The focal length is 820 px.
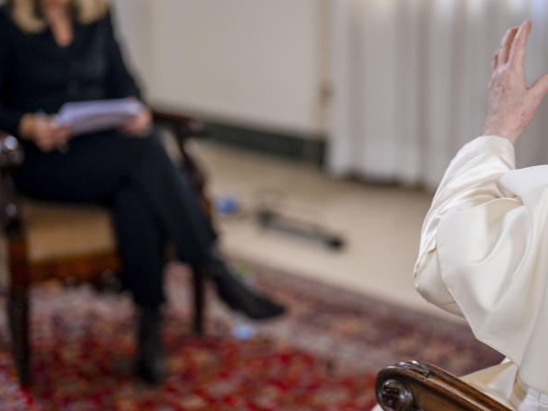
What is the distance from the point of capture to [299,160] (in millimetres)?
4850

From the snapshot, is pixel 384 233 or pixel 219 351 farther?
pixel 384 233

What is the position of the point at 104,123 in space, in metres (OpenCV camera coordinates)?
(-0.52, -0.25, 2.52)

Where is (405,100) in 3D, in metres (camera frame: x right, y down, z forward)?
(0.67, -0.53, 4.13)

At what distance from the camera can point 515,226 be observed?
3.52 ft

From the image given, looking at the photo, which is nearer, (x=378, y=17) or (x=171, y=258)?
(x=171, y=258)

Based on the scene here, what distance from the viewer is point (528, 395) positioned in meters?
1.24

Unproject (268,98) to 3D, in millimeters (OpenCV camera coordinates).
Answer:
(-30, -646, 4916)

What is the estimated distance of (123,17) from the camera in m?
5.68

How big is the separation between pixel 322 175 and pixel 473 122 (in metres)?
1.07

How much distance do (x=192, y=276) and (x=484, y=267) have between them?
1820mm

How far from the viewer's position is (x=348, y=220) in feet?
12.7

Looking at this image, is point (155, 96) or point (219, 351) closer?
point (219, 351)

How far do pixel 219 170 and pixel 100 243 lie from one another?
7.66 feet

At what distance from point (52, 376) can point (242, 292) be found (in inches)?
24.2

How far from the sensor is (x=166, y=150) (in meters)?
2.60

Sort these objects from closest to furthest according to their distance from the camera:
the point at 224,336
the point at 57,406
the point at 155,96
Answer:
the point at 57,406 < the point at 224,336 < the point at 155,96

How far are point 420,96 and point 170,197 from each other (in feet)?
6.53

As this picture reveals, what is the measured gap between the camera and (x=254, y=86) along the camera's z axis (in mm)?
4990

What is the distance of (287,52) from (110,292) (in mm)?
2350

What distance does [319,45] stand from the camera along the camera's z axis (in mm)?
4576

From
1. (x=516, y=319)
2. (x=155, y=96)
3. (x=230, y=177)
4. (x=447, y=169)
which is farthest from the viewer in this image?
(x=155, y=96)

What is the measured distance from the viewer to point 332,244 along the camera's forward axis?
350 centimetres
